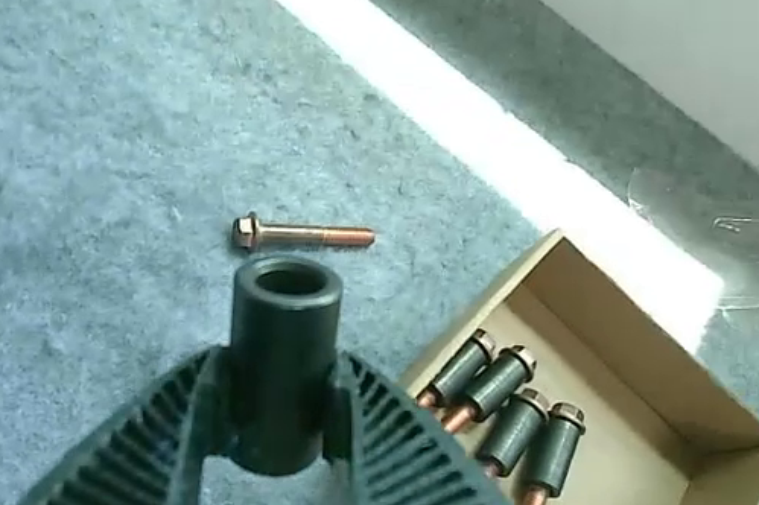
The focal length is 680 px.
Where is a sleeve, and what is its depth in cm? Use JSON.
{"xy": [286, 347], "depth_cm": 11.7}
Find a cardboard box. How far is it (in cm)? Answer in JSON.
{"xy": [662, 391], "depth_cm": 36.1}
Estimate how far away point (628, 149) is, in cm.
45.7
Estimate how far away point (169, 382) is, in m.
0.115
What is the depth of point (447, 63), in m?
0.445
